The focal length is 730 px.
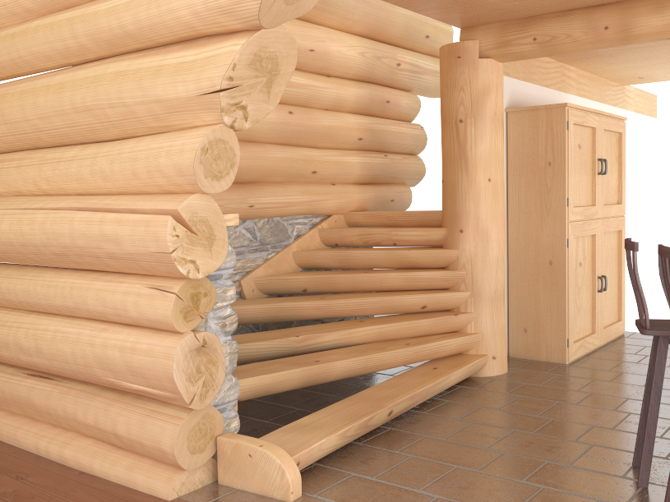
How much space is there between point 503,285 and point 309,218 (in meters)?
1.86

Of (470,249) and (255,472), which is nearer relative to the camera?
(255,472)

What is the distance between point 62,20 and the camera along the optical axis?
4.29 meters

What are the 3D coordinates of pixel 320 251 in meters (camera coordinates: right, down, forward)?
(-0.13, 0.00, 6.54)

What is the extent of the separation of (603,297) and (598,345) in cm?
55

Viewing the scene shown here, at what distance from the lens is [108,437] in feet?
13.9

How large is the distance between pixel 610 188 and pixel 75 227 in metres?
5.77

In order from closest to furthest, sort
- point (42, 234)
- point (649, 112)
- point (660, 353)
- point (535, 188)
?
1. point (660, 353)
2. point (42, 234)
3. point (535, 188)
4. point (649, 112)

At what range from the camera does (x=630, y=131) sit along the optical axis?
10346 millimetres

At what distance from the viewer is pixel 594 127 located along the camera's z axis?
729cm

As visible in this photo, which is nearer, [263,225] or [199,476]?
[199,476]

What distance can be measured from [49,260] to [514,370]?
4.14m

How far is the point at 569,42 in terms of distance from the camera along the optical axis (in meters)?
5.83

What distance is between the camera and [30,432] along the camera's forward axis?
4.69 metres

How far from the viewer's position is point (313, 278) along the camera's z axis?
621 centimetres

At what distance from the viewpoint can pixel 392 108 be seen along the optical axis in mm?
7652

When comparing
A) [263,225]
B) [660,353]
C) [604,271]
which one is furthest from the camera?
[604,271]

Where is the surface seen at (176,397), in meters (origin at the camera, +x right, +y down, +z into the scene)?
(-0.84, 0.77, 3.85)

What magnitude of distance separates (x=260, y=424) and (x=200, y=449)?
3.92 ft

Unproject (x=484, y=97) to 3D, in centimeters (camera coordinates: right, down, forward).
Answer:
(129, -133, 630)

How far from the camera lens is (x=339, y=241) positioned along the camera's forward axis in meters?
6.81

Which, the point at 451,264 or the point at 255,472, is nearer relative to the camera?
the point at 255,472

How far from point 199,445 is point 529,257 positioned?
4.08m
